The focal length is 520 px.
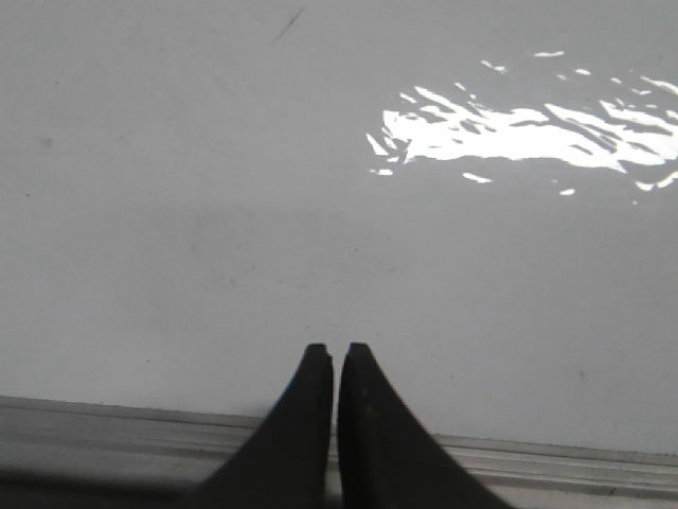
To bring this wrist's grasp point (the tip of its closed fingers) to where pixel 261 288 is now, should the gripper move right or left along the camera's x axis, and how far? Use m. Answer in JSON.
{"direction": "left", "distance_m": 0.023}

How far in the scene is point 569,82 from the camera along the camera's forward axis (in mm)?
167

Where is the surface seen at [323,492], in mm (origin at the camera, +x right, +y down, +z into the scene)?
(-2, 32, 65)

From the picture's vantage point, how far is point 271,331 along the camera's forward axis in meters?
0.15

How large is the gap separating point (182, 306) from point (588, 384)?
0.12 metres

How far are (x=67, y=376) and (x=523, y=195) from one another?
14.3 cm

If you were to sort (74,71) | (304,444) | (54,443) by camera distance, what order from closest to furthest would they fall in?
(304,444), (54,443), (74,71)

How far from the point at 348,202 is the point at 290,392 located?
79 mm

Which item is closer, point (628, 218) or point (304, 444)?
point (304, 444)

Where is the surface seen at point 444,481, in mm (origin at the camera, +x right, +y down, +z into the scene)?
(13, 31, 67)

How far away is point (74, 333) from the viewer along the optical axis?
150mm

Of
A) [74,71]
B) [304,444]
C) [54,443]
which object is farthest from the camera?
[74,71]

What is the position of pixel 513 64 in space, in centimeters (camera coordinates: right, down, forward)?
(5.6, -5.4, 16.8)

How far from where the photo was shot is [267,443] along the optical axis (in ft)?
0.24

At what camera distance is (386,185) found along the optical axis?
160mm

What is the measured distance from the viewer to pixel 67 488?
0.442ft

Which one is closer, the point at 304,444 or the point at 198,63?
the point at 304,444

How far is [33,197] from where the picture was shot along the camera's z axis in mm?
158

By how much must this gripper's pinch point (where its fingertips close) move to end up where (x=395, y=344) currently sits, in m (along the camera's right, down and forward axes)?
(0.017, -0.001, 0.035)

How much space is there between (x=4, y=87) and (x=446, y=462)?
16.9cm

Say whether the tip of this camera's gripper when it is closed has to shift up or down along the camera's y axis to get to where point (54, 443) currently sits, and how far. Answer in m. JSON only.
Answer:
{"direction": "down", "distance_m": 0.024}

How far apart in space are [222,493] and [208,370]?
0.294 feet

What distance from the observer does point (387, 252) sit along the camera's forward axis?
0.16 meters

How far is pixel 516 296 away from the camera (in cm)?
15.4

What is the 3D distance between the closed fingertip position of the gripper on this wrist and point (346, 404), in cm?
2.3
